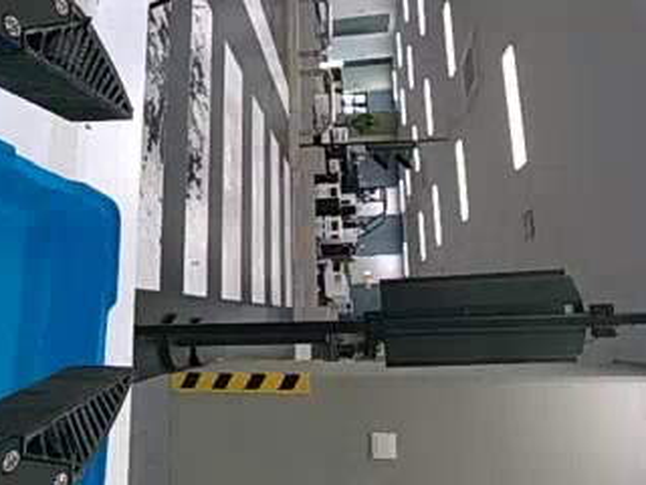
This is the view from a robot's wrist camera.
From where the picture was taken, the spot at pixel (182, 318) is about 2584 millimeters away.
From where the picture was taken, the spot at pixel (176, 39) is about 2681 millimeters away.
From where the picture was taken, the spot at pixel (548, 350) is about 1647 millimeters away.
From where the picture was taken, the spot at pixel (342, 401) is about 2282 millimeters away.
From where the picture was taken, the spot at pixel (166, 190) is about 2441 millimeters away.
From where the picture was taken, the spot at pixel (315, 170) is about 7243 millimeters away.
